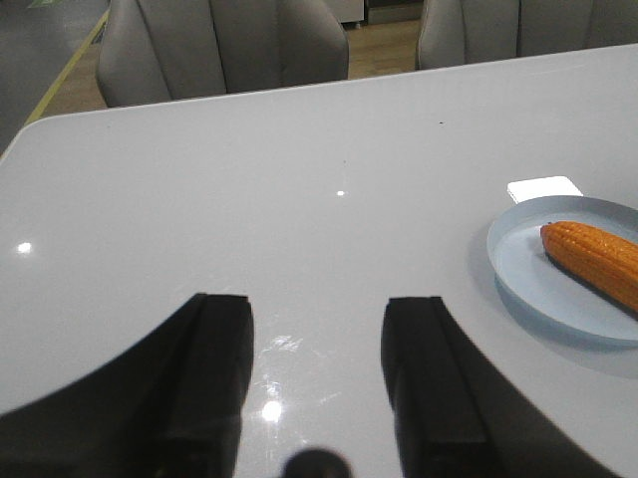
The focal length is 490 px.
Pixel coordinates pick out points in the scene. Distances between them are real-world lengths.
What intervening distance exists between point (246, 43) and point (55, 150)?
0.484 m

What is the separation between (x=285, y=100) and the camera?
2.592 ft

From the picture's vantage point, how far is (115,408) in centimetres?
6.9

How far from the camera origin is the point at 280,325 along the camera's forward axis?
43.3 centimetres

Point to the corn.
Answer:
[593, 261]

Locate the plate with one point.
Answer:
[523,274]

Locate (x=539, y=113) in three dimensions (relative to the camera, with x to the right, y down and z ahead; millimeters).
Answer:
(312, -147, 698)

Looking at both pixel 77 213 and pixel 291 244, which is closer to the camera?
pixel 291 244

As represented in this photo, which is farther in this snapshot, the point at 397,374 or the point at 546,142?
the point at 546,142

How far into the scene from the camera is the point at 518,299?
0.417m

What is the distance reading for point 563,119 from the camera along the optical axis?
26.72 inches

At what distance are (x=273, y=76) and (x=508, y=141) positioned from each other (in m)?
0.580

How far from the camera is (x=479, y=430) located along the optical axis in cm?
7.1

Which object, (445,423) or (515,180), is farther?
(515,180)

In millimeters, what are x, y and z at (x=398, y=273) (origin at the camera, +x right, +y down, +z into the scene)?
(76, 55, 472)

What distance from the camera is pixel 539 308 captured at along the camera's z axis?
425mm

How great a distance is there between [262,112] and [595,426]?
59.1 centimetres

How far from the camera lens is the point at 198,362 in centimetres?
8.8

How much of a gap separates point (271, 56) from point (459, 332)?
1.019 metres
